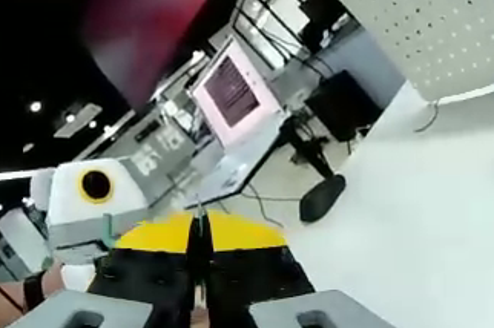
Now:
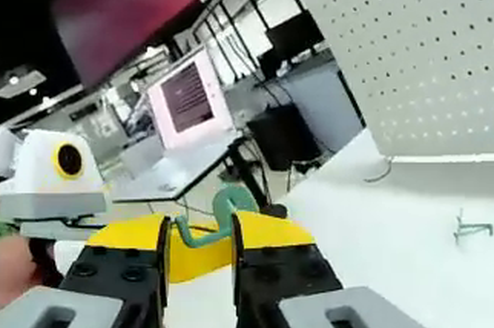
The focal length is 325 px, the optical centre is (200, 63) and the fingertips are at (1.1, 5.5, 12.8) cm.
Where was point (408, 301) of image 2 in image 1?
[468, 249]
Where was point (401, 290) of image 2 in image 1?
[459, 239]
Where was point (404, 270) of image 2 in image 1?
[461, 217]
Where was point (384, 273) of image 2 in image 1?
[441, 224]
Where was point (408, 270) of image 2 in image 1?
[465, 216]
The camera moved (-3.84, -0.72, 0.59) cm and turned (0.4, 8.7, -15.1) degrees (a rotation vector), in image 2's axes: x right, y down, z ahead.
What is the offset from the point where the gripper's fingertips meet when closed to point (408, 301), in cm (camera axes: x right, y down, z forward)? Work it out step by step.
Same point in image 1: (468, 249)
Lens distortion: too large to triangulate
Depth ≈ 18.6 cm
Right of the camera ≈ 18.8 cm
Down from the camera ≈ 21.5 cm
Offset = (right, down, depth) - fingertips = (18.8, 21.5, 18.6) - (1.1, 5.5, 12.8) = (17.7, 16.0, 5.8) cm
Between the fingers? no
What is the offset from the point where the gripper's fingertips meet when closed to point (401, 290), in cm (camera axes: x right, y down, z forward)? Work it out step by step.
Same point in image 1: (459, 239)
Lens distortion: too large to triangulate
Depth ≈ 20.6 cm
Right of the camera ≈ 19.1 cm
Down from the camera ≈ 21.6 cm
Offset = (right, down, depth) - fingertips = (19.1, 21.6, 20.6) - (1.1, 5.5, 12.8) = (18.0, 16.1, 7.8) cm
Between the fingers? no
